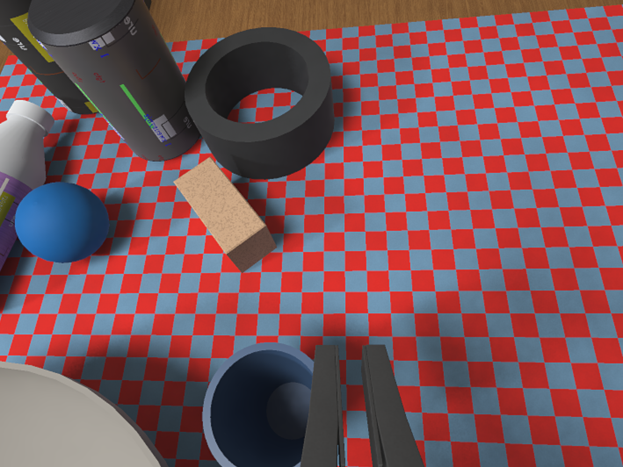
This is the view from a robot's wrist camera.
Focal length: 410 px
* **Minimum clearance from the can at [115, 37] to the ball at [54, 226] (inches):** 1.9 inches
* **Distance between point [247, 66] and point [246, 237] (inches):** 6.1 inches
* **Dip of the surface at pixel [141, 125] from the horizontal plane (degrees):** 90 degrees
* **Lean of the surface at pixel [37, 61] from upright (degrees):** 0 degrees
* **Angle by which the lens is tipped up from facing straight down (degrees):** 25 degrees
